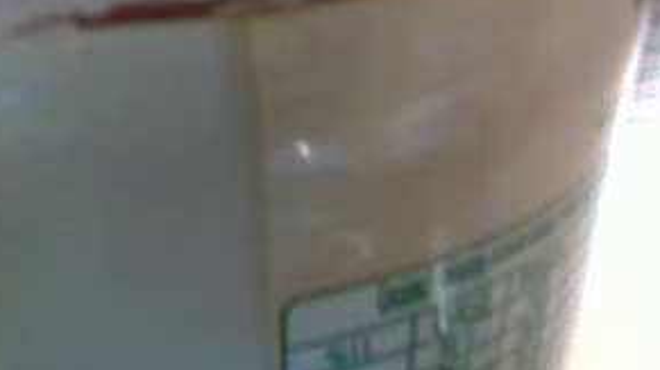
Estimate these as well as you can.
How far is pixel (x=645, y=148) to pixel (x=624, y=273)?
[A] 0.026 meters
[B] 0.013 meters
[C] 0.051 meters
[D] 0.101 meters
[A]
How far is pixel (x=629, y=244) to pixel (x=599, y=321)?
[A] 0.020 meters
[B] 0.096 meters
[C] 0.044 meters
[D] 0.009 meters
[A]
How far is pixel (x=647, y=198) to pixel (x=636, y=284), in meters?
0.019 meters
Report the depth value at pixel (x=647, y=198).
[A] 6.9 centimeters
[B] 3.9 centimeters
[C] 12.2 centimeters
[C]
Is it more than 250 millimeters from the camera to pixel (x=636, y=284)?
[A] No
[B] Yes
[A]
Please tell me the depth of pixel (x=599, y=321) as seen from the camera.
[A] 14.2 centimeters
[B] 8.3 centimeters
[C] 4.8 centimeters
[A]
